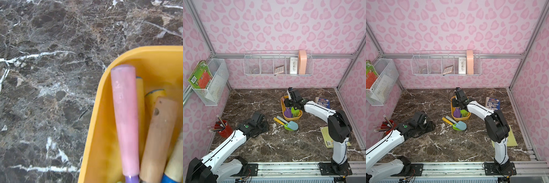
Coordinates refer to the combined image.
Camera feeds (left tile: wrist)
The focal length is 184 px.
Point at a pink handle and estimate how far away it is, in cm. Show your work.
Location: (124, 122)
Edge pixels: (115, 121), (138, 119)
Size in pixels = √((138 - 115)² + (121 - 119)²) = 23 px
Physical size ≈ 2.2 cm
Depth = focal length × physical size / size in pixels = 184 × 2.2 / 23 = 17.6 cm
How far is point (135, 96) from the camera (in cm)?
18.1
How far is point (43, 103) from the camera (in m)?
0.28
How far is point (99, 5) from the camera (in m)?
0.31
